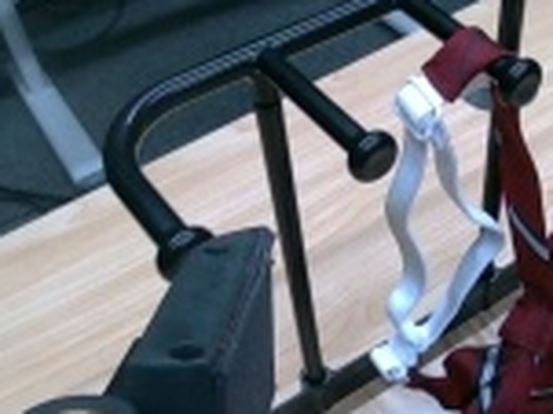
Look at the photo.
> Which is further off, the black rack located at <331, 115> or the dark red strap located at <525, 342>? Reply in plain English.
That's the dark red strap.
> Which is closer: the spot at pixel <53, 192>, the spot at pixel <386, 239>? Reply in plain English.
Closer: the spot at pixel <386, 239>
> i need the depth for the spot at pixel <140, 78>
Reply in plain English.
It's about 1730 mm away.
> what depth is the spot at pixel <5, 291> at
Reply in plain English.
It's 429 mm away.
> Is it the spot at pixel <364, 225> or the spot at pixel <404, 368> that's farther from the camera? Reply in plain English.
I think the spot at pixel <364, 225>.
